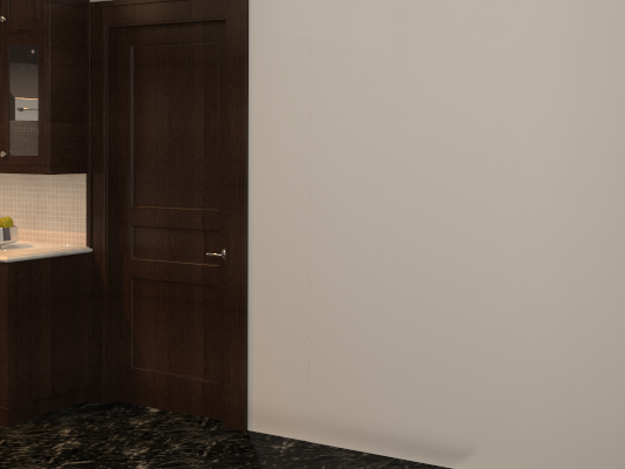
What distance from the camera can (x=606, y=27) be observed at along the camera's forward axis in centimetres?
435

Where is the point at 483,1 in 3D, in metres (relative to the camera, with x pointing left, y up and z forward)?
(-0.78, 1.07, 4.66)

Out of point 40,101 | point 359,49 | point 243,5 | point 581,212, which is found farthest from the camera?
point 40,101

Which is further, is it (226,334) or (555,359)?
(226,334)

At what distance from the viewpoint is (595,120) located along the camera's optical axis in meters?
4.42

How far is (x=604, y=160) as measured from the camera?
14.5 feet

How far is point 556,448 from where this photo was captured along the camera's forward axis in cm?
464

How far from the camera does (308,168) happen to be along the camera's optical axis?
17.2ft

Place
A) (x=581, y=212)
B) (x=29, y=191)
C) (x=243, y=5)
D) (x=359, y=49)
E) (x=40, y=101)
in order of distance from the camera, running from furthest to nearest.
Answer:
(x=29, y=191), (x=40, y=101), (x=243, y=5), (x=359, y=49), (x=581, y=212)

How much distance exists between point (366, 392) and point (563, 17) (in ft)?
6.71

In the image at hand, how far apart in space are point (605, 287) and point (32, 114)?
3.33 m

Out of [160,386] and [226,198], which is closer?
[226,198]

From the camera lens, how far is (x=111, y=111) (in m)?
6.01

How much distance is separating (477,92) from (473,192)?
47 centimetres

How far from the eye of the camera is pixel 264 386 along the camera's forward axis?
5512 millimetres

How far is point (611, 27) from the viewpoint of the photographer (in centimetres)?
434

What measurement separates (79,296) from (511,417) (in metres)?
2.66

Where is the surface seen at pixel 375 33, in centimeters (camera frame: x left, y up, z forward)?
(-31, 98, 498)

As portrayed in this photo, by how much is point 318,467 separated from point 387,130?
1629 mm

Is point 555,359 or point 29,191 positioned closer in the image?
point 555,359

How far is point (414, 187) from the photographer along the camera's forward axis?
493cm

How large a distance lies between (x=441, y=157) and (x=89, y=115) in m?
2.27

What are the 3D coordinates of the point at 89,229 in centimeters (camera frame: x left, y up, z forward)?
(129, 4, 609)
